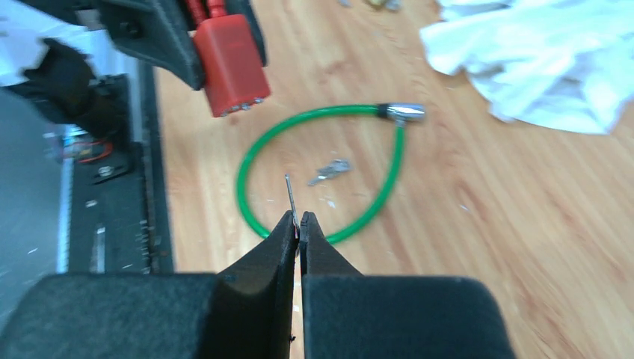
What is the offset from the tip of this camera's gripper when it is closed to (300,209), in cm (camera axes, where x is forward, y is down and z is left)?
(25.0, 2.0, 1.0)

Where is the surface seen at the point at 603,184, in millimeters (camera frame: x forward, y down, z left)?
(339, 7, -308)

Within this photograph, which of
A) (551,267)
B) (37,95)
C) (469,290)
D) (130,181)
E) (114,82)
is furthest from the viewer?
(114,82)

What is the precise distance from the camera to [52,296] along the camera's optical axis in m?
0.032

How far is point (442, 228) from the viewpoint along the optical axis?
1.167 feet

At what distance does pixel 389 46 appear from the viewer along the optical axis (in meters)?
0.469

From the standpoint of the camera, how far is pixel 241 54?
11.5 cm

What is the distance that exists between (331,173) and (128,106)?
362 millimetres

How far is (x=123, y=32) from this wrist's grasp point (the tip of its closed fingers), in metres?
0.126

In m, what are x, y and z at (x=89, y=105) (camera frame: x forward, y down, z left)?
(0.447, -0.101, 0.315)

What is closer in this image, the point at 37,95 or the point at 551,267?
the point at 551,267

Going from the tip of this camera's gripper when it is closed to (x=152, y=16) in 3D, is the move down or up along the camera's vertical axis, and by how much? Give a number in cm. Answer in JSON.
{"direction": "up", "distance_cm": 8.2}

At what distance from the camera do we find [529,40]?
33.7 cm

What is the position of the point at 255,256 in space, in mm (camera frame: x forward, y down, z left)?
(92, 23, 17)

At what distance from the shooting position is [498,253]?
33.5 centimetres

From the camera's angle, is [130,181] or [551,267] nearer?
[551,267]

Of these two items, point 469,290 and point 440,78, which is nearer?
point 469,290

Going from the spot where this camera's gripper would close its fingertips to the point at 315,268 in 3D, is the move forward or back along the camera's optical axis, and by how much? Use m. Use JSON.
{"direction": "back", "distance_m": 0.068}

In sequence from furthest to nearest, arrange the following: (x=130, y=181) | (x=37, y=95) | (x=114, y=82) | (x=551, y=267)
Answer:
(x=114, y=82) → (x=130, y=181) → (x=37, y=95) → (x=551, y=267)

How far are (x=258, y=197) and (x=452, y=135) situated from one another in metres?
0.256

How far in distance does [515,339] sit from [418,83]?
0.314 meters

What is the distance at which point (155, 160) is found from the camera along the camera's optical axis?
48.4 centimetres

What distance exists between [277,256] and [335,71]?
16.61 inches

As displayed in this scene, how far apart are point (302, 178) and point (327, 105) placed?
114 millimetres

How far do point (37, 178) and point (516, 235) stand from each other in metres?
0.676

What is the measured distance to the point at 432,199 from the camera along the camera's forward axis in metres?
0.371

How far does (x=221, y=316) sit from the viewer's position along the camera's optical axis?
38 millimetres
